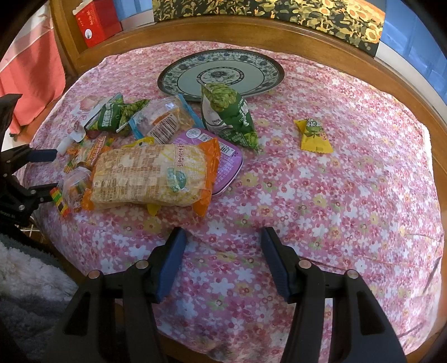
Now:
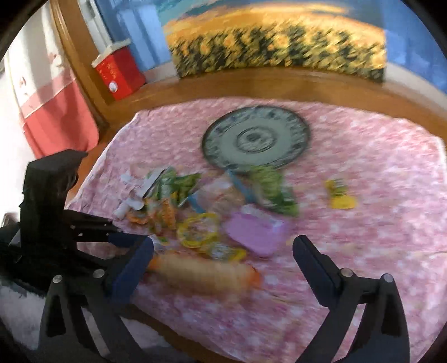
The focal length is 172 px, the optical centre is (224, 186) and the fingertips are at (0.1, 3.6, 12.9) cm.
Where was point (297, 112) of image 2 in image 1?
[273, 59]
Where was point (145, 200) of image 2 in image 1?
[86, 130]
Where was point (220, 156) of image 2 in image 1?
[177, 88]
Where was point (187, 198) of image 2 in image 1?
[128, 122]
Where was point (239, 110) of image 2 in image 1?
[208, 51]
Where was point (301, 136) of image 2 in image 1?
[272, 78]
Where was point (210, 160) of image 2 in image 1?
[164, 90]
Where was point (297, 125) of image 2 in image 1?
[271, 69]
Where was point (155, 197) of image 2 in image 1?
[96, 125]
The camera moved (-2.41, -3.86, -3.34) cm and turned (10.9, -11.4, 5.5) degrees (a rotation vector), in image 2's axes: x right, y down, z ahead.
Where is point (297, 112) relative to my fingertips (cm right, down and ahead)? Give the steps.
Same point in image 1: (273, 59)
Lens distortion: too large to triangulate
Depth ~ 25.3 cm
Right of the camera ~ 12.3 cm
Down from the camera ~ -12.4 cm
Offset = (right, down, depth) - fingertips = (12.3, -12.4, 25.3) - (0.1, 3.6, 12.9) = (12.2, -16.0, 12.4) cm
Is that point where the fingertips would close? no
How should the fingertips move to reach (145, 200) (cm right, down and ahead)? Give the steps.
Same point in image 1: (86, 130)
Lens distortion: too large to triangulate
Depth ~ 20.9 cm
Right of the camera ~ -10.4 cm
Down from the camera ~ 1.9 cm
Offset = (right, down, depth) - fingertips = (-10.4, 1.9, 20.9) - (0.1, 3.6, 12.9) = (-10.5, -1.7, 8.0) cm
Is that point where the fingertips would close? no
